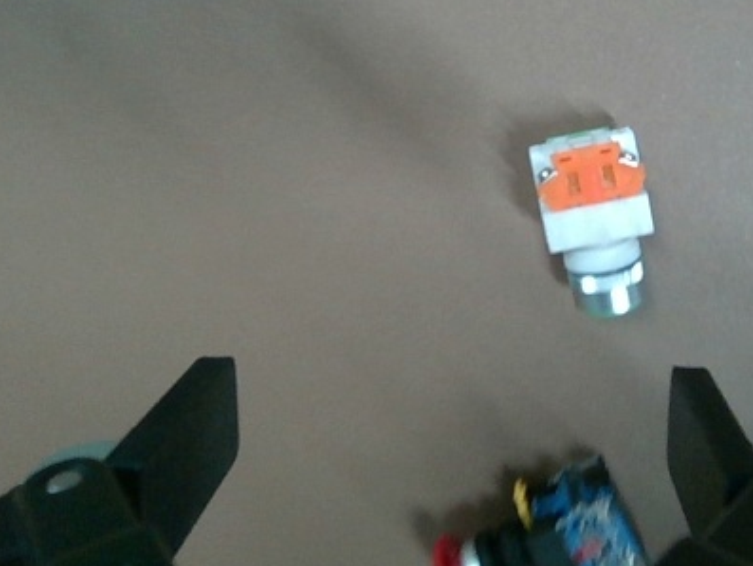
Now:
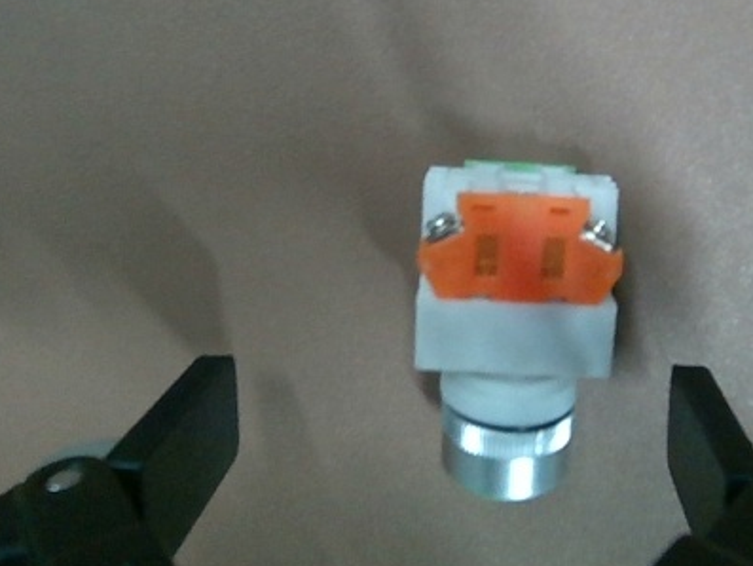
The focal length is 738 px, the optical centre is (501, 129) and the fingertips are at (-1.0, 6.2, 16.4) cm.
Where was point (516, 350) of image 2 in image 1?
[600, 230]
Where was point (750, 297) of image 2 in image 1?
[728, 175]
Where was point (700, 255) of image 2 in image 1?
[693, 158]
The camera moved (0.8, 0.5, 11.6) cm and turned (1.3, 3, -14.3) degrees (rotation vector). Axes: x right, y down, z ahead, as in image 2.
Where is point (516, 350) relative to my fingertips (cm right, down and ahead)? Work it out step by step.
Match in image 1: (600, 230)
Lens distortion: small
With the camera's turn undone = (600, 230) rotated by (-1.3, -3, 14.3) degrees = (532, 263)
Shift in y = 263 − 350 = -87 px
Pixels from centre = 263 − 129 = 134 px
Depth = (focal length × move down − pixels from centre × move ahead) ÷ shift = (738 × 0.5 − 134 × 11.6) ÷ (-87) = (369 − 1554.4) ÷ (-87) = -1185.4 ÷ (-87) = 13.6 cm
Right of the camera = (x − centre x) × depth ÷ focal length = (516 − 501) × 13.6 ÷ 738 = 0.3 cm
Down from the camera = (y − centre y) × depth ÷ focal length = (350 − 129) × 13.6 ÷ 738 = 4.1 cm
Offset = (right, down, depth) − fingertips = (0.3, 4.1, 13.6) − (-1.0, 6.2, 16.4) = (1.3, -2.1, -2.8) cm
Between the fingers? no
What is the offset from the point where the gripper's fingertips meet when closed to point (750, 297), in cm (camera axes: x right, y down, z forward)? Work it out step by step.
Match in image 1: (728, 175)
Lens distortion: small
With the camera's turn undone = (728, 175) rotated by (-1.3, -3, 14.3) degrees = (667, 240)
Shift in x = 667 − 750 = -83 px
Pixels from centre = 667 − 501 = 166 px
Depth = (focal length × move right − pixels from centre × move ahead) ÷ shift = (738 × 0.8 − 166 × 11.6) ÷ (-83) = (590.4 − 1925.6) ÷ (-83) = -1335.2 ÷ (-83) = 16.1 cm
Right of the camera = (x − centre x) × depth ÷ focal length = (750 − 501) × 16.1 ÷ 738 = 5.4 cm
Down from the camera = (y − centre y) × depth ÷ focal length = (297 − 129) × 16.1 ÷ 738 = 3.7 cm
Offset = (right, down, depth) − fingertips = (5.4, 3.7, 16.1) − (-1.0, 6.2, 16.4) = (6.4, -2.5, -0.3) cm
Between the fingers? no
